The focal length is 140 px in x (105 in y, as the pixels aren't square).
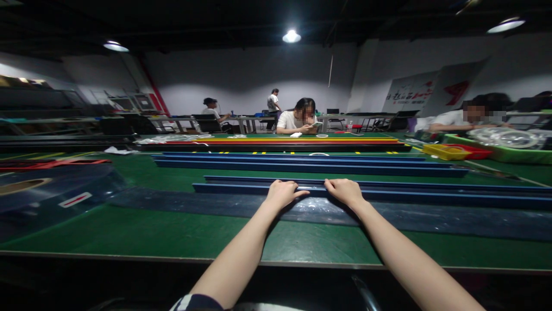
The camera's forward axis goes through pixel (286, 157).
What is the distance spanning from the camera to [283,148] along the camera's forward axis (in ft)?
2.806

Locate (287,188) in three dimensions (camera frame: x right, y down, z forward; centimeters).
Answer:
(0.3, 10.7, 35.2)

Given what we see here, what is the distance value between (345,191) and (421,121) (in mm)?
2126

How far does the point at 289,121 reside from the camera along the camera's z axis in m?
1.484

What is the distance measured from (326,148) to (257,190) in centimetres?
56.9

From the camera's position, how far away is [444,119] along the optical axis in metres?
1.347

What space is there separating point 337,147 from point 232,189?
0.682 metres

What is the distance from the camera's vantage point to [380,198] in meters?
0.376

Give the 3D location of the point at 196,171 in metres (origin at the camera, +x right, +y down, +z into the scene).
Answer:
(-0.376, 0.077, 0.572)

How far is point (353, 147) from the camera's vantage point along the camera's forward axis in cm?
85.5

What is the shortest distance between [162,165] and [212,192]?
390 mm

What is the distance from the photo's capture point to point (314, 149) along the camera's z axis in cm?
84.4

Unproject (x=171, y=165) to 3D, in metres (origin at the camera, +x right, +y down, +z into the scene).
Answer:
(-0.518, 0.051, 0.618)

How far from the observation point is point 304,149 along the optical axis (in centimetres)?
84.2

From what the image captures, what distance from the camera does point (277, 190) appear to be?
0.345m

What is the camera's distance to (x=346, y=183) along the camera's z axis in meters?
0.352
